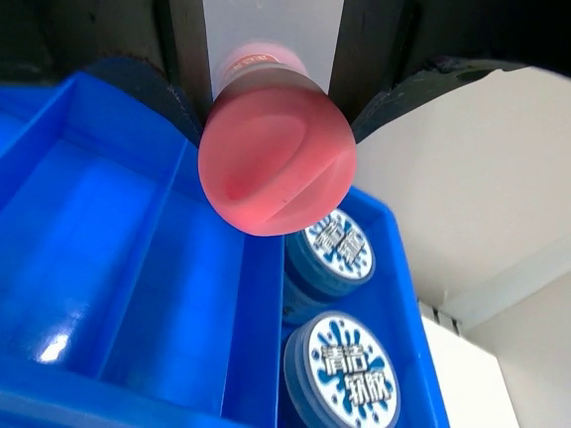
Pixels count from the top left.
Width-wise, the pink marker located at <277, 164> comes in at 1.8 inches.
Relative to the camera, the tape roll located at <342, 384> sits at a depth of 7.5 inches.
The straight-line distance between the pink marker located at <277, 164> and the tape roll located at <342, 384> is 5.3 inches.
